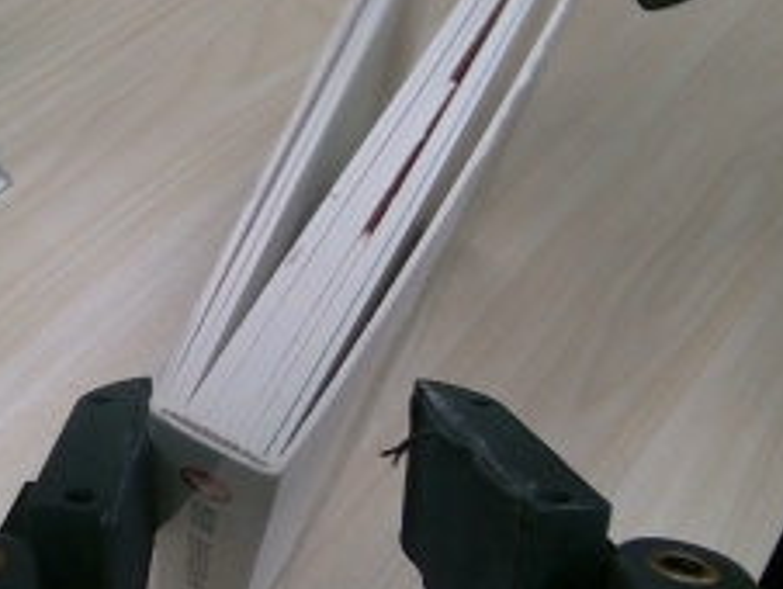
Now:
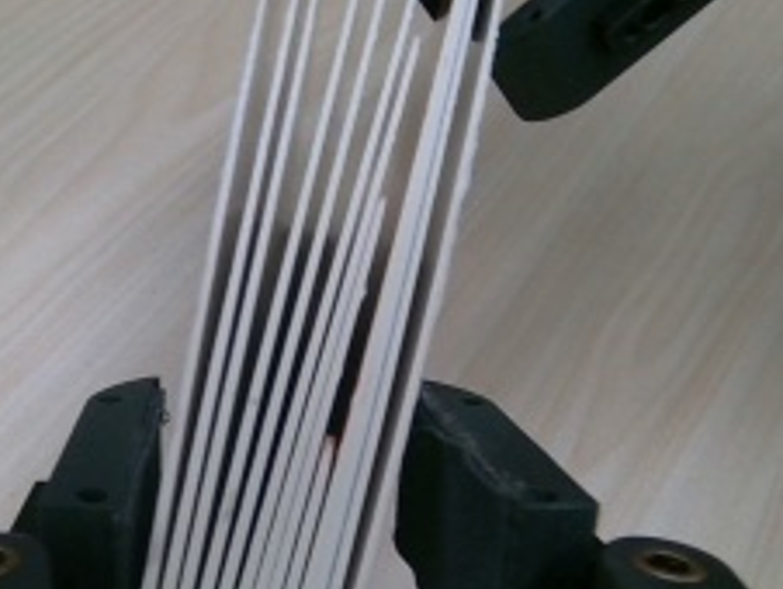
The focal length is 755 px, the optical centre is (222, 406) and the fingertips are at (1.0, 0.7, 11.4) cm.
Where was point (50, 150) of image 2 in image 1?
[116, 103]
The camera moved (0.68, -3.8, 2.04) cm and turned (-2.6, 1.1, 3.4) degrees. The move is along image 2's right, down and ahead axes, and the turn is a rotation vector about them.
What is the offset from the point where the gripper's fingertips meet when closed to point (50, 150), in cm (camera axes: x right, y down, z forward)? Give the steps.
Match in image 1: (116, 103)
Lens distortion: small
With the camera's turn undone = (116, 103) rotated by (2.6, -1.1, -3.4) degrees = (80, 69)
Shift in y = 69 − 150 = -81 px
Pixels from centre = 69 − 406 = -337 px
Depth = (focal length × move down − pixels from centre × move ahead) ÷ shift = (755 × (-3.8) − (-337) × 2.04) ÷ (-81) = (-2869 − (-687.48)) ÷ (-81) = -2181.52 ÷ (-81) = 26.9 cm
Right of the camera = (x − centre x) × depth ÷ focal length = (50 − 222) × 26.9 ÷ 755 = -6.1 cm
Down from the camera = (y − centre y) × depth ÷ focal length = (150 − 406) × 26.9 ÷ 755 = -9.1 cm
Offset = (right, down, depth) − fingertips = (-6.1, -9.1, 26.9) − (1.0, 0.7, 11.4) = (-7.1, -9.8, 15.5) cm
Between the fingers? no
